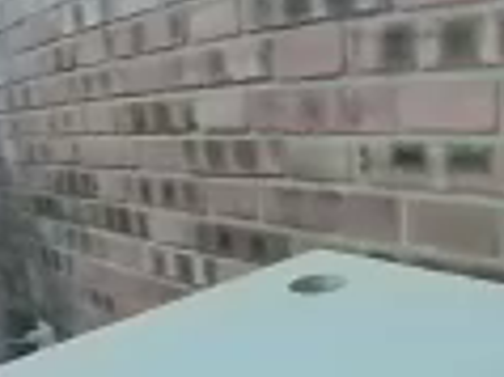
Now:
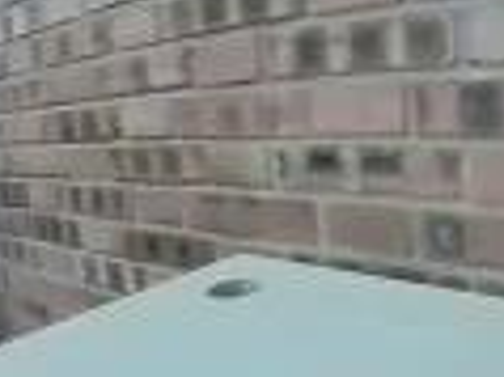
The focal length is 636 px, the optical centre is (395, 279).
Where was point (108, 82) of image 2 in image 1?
[183, 74]
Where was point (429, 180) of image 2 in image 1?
out of view
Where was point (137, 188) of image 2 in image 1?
[210, 181]
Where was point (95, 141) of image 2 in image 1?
[168, 133]
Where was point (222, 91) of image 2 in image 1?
[303, 84]
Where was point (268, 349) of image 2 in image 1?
[339, 348]
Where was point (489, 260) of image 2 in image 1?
out of view
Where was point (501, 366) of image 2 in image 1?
out of view
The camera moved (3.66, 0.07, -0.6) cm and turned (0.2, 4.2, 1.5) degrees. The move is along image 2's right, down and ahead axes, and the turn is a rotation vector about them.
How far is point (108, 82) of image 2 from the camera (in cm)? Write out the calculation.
Same point in image 1: (183, 74)
Lens distortion: too large to triangulate
Depth ~ 83.6 cm
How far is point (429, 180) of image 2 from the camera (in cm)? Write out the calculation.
Same point in image 1: out of view, so can't triangulate
Depth ~ 58.2 cm
